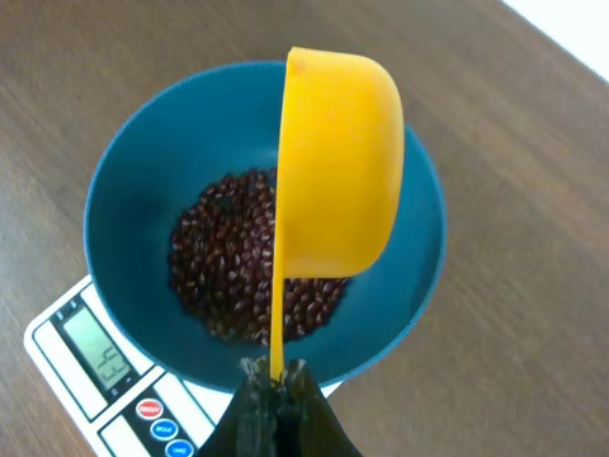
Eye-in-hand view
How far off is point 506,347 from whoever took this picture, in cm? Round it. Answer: Maybe 29 centimeters.
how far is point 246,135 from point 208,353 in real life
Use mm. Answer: Roughly 130 millimeters in a straight line.
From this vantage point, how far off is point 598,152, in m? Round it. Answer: It's about 0.35 meters away.
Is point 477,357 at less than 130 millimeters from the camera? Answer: Nope
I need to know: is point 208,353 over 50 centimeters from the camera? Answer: Nope
